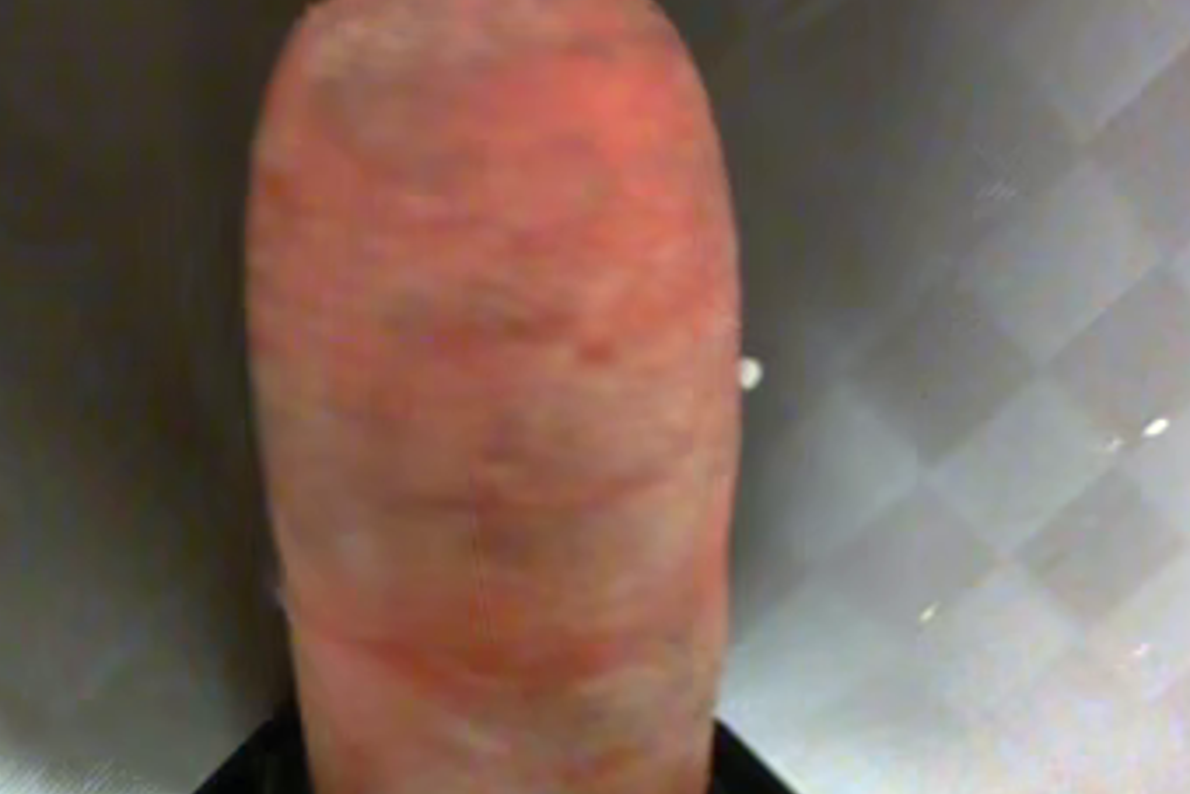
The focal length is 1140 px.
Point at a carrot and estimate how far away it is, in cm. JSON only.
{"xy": [495, 285], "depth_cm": 6.3}
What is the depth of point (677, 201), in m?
0.066
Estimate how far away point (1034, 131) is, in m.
0.084
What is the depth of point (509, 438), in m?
0.065
